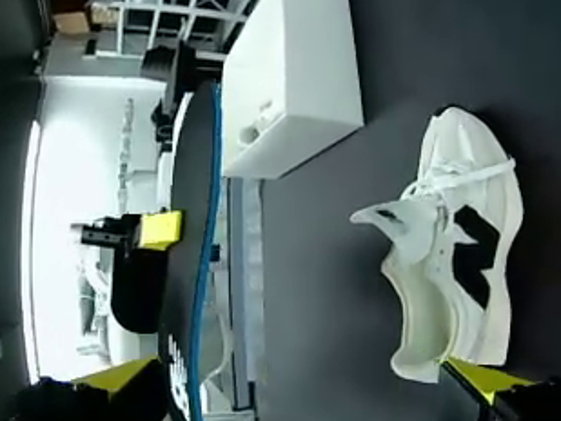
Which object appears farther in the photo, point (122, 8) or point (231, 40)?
point (231, 40)

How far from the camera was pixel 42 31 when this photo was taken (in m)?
4.088

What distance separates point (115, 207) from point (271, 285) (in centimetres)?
406.5

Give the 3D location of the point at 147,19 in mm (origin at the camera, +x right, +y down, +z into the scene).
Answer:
(-1759, -2514, 4348)

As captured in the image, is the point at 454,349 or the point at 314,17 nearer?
the point at 454,349

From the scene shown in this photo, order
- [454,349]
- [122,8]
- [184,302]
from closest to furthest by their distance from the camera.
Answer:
[184,302]
[454,349]
[122,8]

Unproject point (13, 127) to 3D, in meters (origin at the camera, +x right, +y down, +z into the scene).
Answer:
(-3.489, -1.103, 4.009)

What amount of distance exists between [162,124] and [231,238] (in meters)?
3.088

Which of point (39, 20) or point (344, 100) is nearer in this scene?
point (344, 100)

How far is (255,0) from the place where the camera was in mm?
3839

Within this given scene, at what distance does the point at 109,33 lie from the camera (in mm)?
4477

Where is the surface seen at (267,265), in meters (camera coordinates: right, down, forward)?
(-0.033, 0.142, 0.972)

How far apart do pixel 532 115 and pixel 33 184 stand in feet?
16.753

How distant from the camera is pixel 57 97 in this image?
4330mm

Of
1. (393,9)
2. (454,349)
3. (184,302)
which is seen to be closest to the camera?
(184,302)

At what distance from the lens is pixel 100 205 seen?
4.397 meters

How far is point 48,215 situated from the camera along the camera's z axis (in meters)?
4.152

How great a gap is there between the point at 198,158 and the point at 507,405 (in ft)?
0.752

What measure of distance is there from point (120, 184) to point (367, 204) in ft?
12.289

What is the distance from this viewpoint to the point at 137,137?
4.606 meters

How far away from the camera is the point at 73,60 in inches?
174.26

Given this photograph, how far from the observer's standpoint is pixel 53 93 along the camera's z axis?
4312mm

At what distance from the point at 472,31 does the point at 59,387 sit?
49.2 cm
